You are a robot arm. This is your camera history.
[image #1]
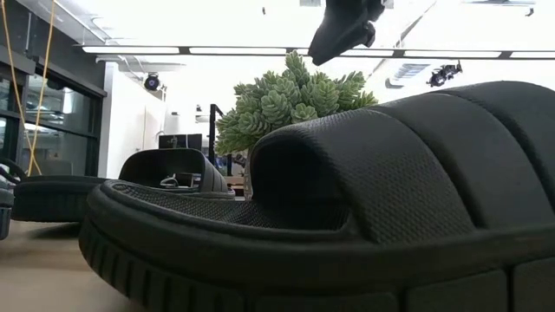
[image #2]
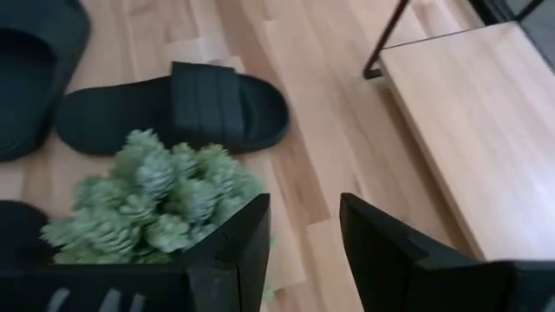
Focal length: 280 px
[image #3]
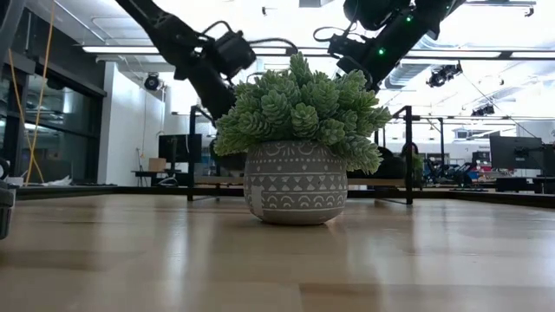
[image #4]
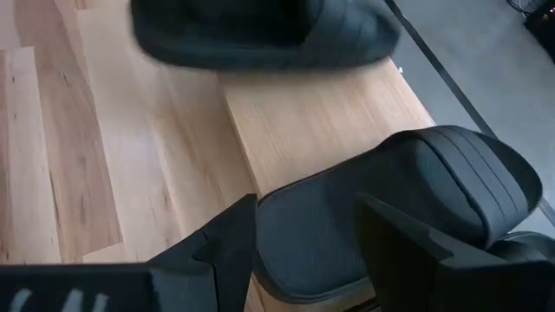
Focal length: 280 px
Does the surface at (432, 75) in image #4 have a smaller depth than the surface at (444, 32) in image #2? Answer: Nope.
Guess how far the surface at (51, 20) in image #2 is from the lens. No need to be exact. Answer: 302 mm.
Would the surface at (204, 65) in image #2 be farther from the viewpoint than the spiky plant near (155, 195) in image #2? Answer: Yep.
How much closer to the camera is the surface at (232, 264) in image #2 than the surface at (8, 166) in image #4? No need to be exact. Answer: 178 mm.
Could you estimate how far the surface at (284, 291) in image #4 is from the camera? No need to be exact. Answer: 162 mm.
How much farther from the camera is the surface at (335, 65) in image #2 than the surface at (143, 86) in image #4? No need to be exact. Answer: 75 mm.
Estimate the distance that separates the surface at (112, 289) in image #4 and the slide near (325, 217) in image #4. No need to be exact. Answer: 161 mm.
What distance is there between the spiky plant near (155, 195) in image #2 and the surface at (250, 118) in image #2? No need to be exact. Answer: 161 mm.
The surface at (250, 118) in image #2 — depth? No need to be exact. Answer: 308 mm.
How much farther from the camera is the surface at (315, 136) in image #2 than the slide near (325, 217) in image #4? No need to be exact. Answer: 143 mm.
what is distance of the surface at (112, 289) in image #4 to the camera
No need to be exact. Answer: 36 mm.
